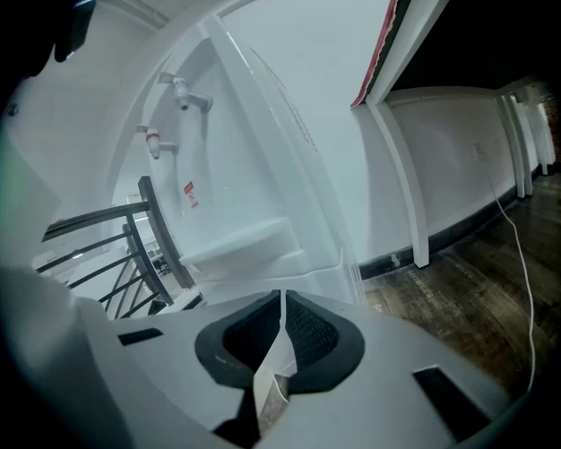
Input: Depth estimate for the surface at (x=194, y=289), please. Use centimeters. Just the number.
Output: 108.9
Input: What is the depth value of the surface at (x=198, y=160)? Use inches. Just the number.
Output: 7.1
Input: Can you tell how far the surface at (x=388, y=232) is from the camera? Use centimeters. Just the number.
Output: 46.3
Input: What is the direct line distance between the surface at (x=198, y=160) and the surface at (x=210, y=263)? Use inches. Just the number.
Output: 6.3
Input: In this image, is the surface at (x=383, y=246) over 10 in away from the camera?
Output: yes
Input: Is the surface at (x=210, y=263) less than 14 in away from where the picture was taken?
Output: yes
